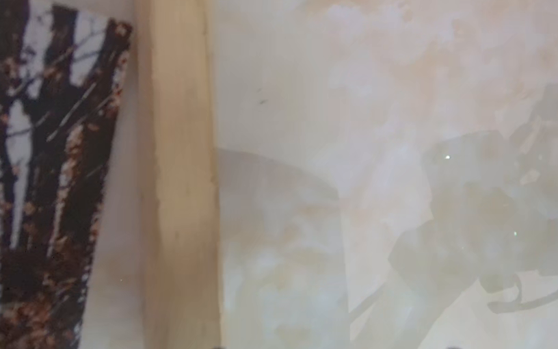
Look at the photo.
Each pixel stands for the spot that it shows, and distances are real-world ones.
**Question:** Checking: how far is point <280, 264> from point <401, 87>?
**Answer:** Approximately 0.074 m.

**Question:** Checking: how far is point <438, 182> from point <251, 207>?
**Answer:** Approximately 0.078 m.

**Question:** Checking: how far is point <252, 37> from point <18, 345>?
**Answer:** Approximately 0.095 m.

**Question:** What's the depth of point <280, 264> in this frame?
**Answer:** Approximately 0.150 m.

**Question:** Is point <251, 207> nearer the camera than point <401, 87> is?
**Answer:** Yes.

